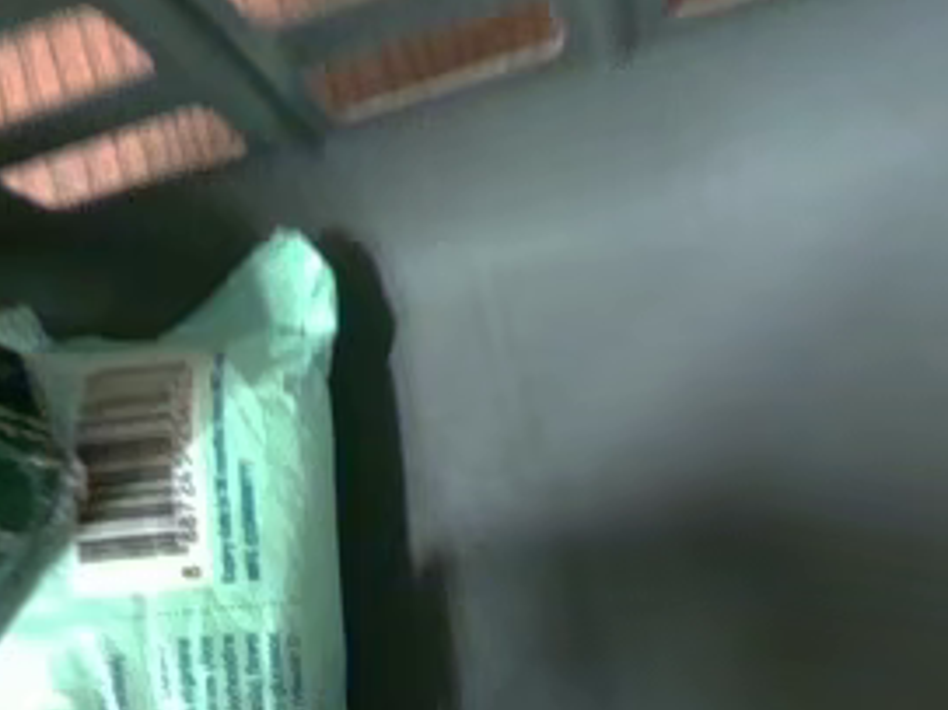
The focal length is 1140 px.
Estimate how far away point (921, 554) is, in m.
0.122
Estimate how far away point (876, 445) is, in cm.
12.3
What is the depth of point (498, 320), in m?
0.134
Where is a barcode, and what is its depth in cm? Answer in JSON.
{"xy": [134, 421], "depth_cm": 12.8}
